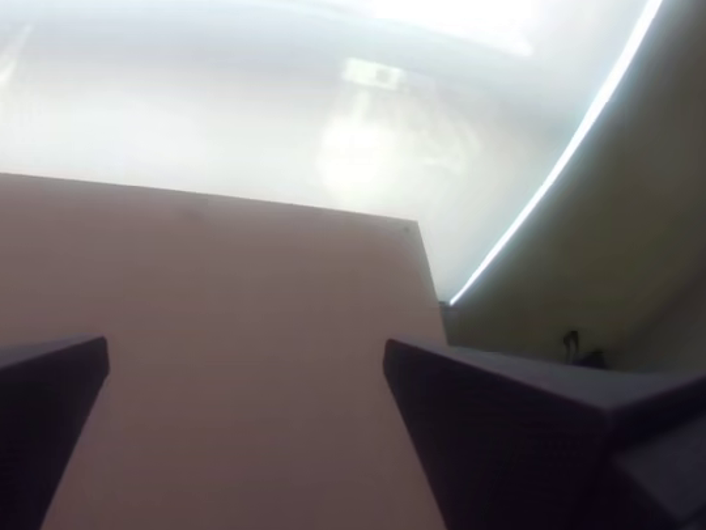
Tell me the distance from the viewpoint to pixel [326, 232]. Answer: Its depth is about 572mm.
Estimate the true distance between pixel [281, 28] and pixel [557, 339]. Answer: The distance is about 1254mm.
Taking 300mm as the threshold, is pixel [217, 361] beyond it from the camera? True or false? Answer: true
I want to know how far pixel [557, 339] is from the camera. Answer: Approximately 1348mm.
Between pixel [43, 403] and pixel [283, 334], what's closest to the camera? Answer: Pixel [43, 403] sits closer.
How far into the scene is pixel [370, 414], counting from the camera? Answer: Looks like 445mm.
